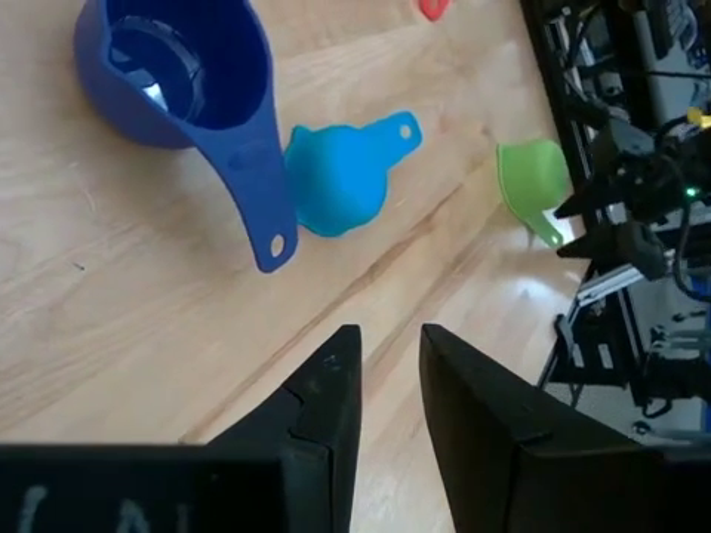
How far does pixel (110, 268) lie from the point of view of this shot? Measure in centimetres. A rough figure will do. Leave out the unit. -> 20
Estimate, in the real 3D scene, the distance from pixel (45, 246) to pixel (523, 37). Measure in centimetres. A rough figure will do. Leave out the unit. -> 61
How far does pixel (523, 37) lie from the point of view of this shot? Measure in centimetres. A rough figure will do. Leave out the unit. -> 60
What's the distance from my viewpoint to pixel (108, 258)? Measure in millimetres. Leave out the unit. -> 196
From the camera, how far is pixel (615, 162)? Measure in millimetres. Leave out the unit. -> 433
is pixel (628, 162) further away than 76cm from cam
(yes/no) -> No.
